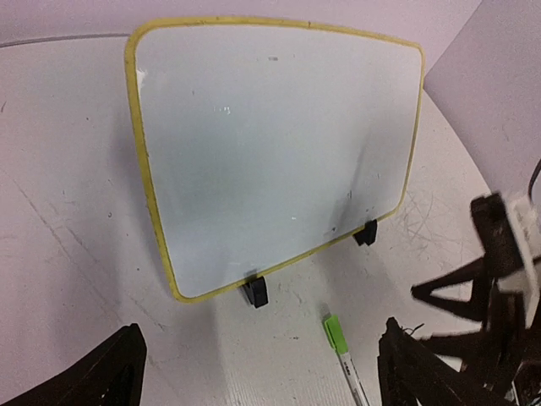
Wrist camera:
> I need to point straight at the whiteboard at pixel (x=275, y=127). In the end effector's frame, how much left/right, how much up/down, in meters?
The in-plane displacement from the gripper axis to the whiteboard at pixel (x=275, y=127) amounts to 0.01 m right and 0.05 m up.
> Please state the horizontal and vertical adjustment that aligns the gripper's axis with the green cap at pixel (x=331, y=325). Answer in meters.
To line the gripper up with the green cap at pixel (x=331, y=325) in its own frame, it should move 0.07 m right and 0.14 m down.
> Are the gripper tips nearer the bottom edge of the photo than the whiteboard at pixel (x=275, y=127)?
Yes.
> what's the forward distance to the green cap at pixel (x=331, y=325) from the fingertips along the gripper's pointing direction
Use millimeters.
The green cap at pixel (x=331, y=325) is 124 mm ahead.
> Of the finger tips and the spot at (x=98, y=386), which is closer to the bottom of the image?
The spot at (x=98, y=386) is closer to the bottom edge than the finger tips.
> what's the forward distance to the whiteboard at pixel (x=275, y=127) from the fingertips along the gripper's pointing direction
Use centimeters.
About 14 cm.
